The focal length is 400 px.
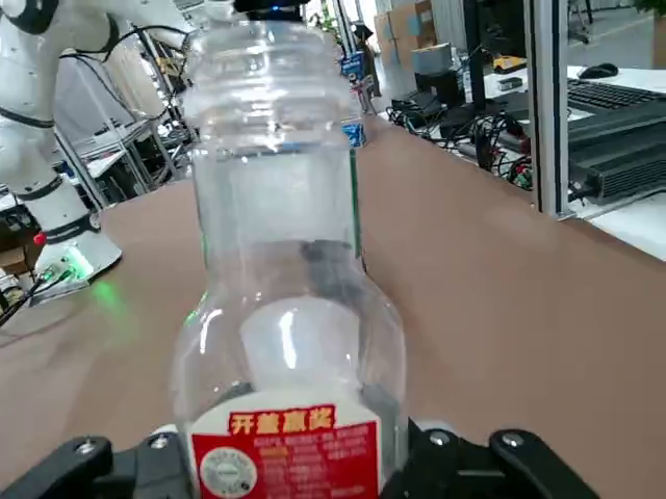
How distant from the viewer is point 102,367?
2.261ft

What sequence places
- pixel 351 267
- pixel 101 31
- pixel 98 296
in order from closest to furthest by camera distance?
1. pixel 351 267
2. pixel 101 31
3. pixel 98 296

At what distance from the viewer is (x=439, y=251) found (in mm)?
697

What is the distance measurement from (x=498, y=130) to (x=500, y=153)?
0.179 ft

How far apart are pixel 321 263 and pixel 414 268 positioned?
0.580 m

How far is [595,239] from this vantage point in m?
0.602

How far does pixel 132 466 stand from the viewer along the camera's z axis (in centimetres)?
10.6

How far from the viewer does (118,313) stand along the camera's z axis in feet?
2.747

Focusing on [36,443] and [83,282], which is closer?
[36,443]

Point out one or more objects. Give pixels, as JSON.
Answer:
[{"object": "clear bottle", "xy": [286, 251]}]

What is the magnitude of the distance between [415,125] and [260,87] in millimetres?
1326

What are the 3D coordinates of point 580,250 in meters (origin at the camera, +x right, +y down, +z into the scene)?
(0.366, -0.002, 0.595)

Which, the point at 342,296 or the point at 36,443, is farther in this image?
the point at 36,443

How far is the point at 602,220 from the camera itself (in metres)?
0.644

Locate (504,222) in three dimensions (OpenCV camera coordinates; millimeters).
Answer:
(300, -50, 711)

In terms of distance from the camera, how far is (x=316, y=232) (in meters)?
0.110

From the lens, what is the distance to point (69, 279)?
996mm

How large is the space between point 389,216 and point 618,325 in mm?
474
